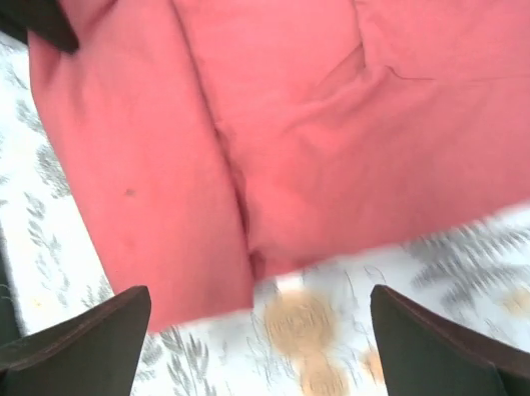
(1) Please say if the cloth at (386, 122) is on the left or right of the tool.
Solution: right
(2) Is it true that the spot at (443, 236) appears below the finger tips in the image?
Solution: no
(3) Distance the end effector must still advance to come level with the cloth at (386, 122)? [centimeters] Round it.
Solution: 11
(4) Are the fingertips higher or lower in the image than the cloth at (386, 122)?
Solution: lower
